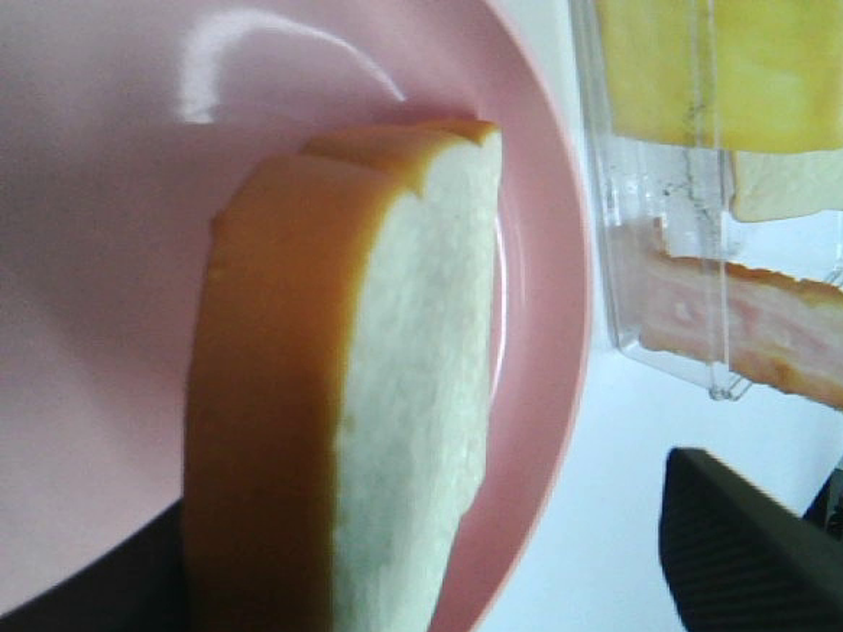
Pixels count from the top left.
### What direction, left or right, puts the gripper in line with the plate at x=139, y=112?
left

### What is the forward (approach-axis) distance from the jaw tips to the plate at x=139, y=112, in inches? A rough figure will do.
2 in

